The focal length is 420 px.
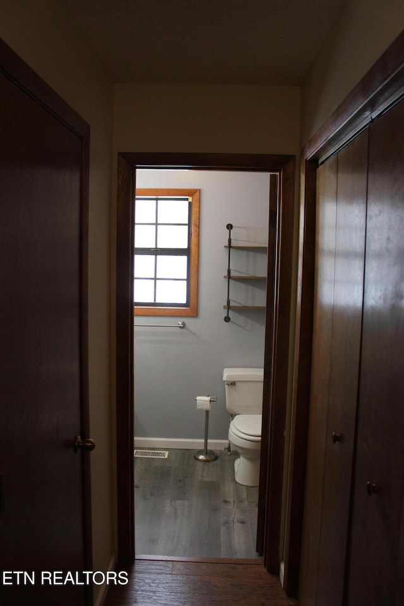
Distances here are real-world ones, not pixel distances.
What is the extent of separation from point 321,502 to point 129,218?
4.93 feet

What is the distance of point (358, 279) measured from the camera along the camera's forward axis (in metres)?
1.25

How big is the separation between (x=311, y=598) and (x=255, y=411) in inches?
67.6

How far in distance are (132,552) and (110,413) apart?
0.78m

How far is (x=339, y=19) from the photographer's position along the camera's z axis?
1.41 m

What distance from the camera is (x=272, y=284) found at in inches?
86.7

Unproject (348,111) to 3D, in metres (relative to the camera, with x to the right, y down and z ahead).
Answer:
(0.45, -0.59, 1.27)

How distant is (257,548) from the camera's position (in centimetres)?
230

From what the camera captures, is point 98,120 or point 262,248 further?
point 262,248

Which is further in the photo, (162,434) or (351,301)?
(162,434)

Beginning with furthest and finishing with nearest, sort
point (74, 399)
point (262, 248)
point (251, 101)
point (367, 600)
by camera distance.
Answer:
point (262, 248), point (251, 101), point (74, 399), point (367, 600)

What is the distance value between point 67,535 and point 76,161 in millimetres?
1279

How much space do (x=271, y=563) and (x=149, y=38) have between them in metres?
2.47

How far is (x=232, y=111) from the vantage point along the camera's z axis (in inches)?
77.4

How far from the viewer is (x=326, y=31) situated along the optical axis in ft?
4.96

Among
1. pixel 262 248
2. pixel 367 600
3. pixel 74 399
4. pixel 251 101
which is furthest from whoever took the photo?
pixel 262 248

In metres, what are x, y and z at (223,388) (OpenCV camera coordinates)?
(0.19, 0.73, 3.55)

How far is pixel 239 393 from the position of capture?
11.1 ft

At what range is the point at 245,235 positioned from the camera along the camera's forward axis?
3.46m

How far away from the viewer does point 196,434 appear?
364 cm

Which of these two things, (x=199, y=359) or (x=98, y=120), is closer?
(x=98, y=120)

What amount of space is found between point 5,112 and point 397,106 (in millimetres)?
938

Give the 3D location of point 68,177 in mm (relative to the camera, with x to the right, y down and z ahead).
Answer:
(-440, -415, 1367)
